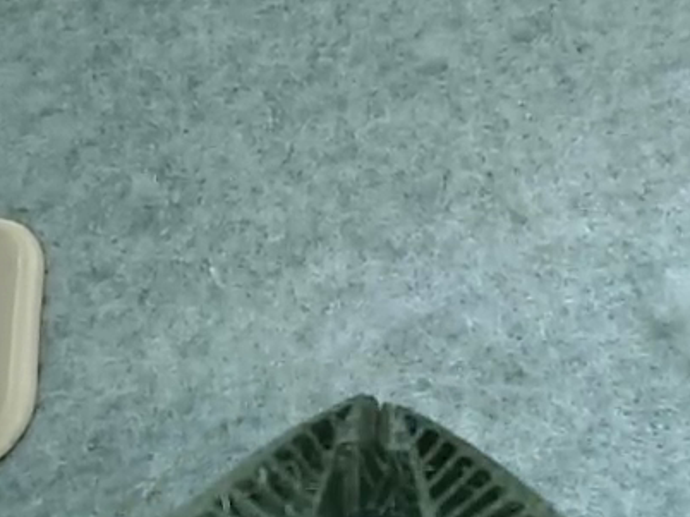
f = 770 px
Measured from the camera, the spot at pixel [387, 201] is 9 inches away.
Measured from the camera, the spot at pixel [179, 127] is 10 inches away.
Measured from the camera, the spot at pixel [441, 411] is 7 inches away.
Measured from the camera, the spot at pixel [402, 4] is 10 inches away.
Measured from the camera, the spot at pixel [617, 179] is 8 inches away.
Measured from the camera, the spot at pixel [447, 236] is 8 inches away.
